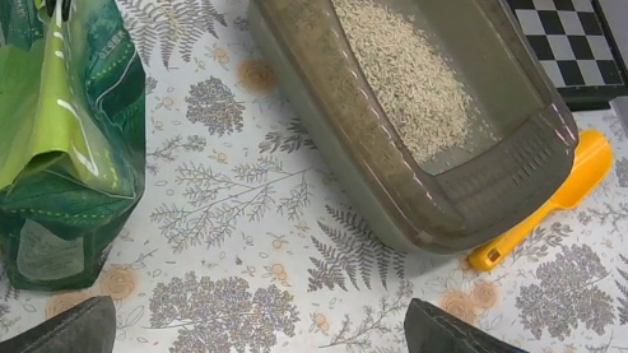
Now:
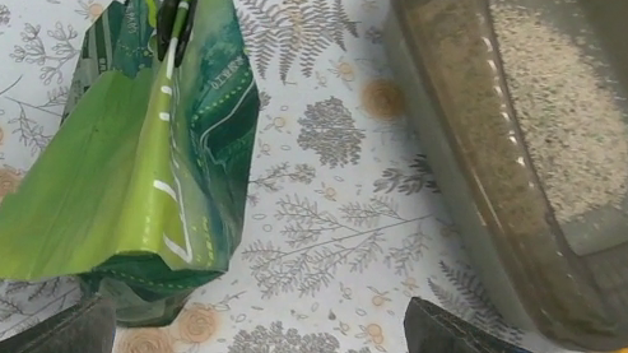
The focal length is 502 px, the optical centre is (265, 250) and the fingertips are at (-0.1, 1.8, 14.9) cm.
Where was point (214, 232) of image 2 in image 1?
[116, 163]
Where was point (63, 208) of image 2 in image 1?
out of view
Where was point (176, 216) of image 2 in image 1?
[80, 134]
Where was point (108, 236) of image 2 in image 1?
[24, 153]
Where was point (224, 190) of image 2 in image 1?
[124, 146]
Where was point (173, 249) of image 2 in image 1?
[81, 159]
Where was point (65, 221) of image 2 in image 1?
out of view
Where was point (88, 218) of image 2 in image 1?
[4, 153]
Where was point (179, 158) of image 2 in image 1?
[77, 102]
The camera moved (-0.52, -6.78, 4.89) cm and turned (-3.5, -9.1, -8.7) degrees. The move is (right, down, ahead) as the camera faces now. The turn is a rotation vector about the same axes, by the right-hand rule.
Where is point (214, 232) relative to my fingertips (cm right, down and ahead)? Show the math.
Same point in image 1: (116, 163)
Lens distortion: small
Without the rotation = (116, 163) rotated by (3.5, 9.1, 8.7) degrees = (215, 119)
Disparity in y = 119 − 232 = -113 px
Pixels from centre = 119 − 250 = -131 px
Depth = (focal length × move down − pixels from centre × move ahead) / disparity = (502 × (-6.78) − (-131) × 4.89) / (-113) = (-3403.56 − (-640.59)) / (-113) = -2762.97 / (-113) = 24.5 cm
Right of the camera = (x − centre x) × depth / focal length = (214 − 265) × 24.5 / 502 = -2.5 cm
Down from the camera = (y − centre y) × depth / focal length = (232 − 250) × 24.5 / 502 = -0.9 cm
Offset = (right, down, depth) − fingertips = (-2.5, -0.9, 24.5) − (-0.1, 1.8, 14.9) = (-2.4, -2.7, 9.6) cm
Between the fingers? no
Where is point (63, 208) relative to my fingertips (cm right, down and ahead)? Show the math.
Same point in image 1: out of view, so can't triangulate
Depth by eye ≈ 22.9 cm
Right of the camera = (x − centre x) × depth / focal length = (63 − 265) × 22.9 / 502 = -9.2 cm
Down from the camera = (y − centre y) × depth / focal length = (208 − 250) × 22.9 / 502 = -1.9 cm
Offset = (right, down, depth) − fingertips = (-9.2, -1.9, 22.9) − (-0.1, 1.8, 14.9) = (-9.1, -3.7, 8.0) cm
Between the fingers? no
